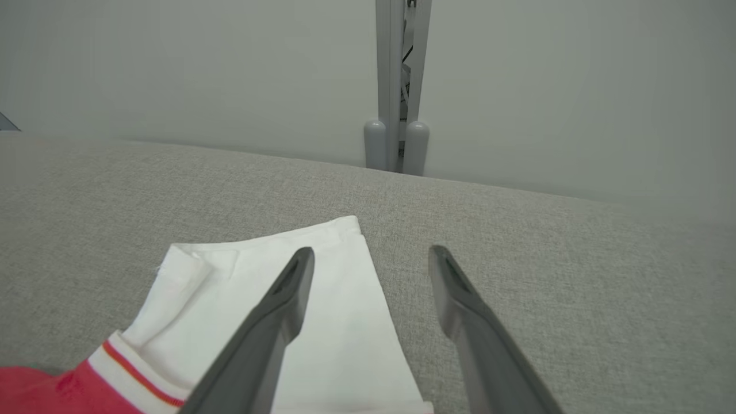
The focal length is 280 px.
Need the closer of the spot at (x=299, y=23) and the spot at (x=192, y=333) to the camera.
Comparing how far the spot at (x=299, y=23) and the spot at (x=192, y=333) are from the camera, the nearer is the spot at (x=192, y=333).
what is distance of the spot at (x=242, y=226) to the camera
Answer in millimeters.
The spot at (x=242, y=226) is at a depth of 203 mm.
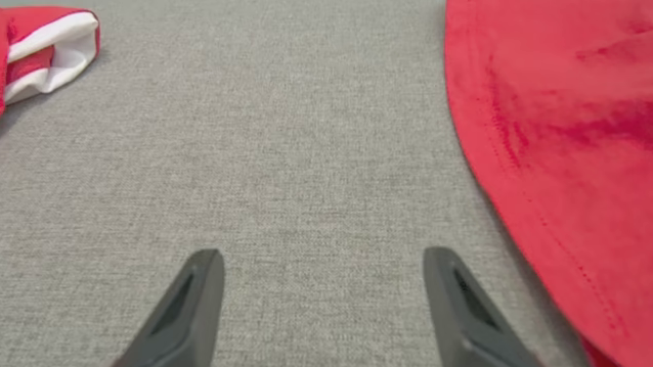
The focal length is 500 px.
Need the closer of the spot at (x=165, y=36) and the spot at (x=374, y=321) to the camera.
Comparing how far the spot at (x=165, y=36) and the spot at (x=374, y=321) are from the camera, the nearer is the spot at (x=374, y=321).
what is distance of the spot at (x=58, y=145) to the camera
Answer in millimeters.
The spot at (x=58, y=145) is at a depth of 219 mm.
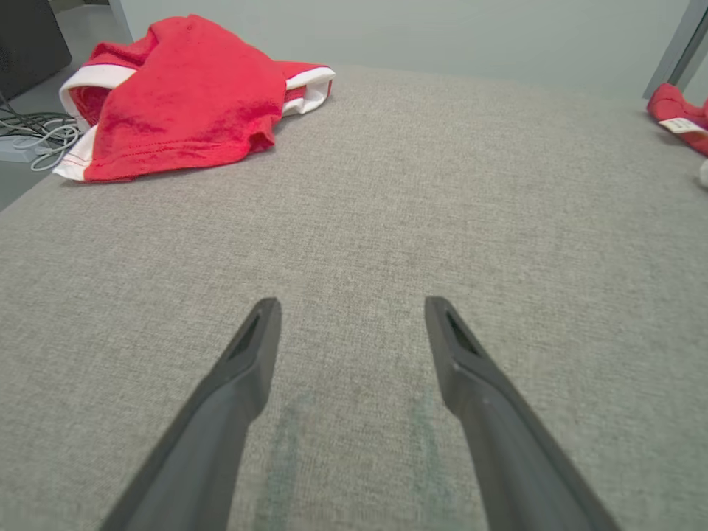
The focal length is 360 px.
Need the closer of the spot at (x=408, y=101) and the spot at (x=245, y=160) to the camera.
Comparing how far the spot at (x=408, y=101) and the spot at (x=245, y=160) are from the camera, the nearer is the spot at (x=245, y=160).
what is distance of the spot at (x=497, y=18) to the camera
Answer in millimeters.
The spot at (x=497, y=18) is at a depth of 592 mm.
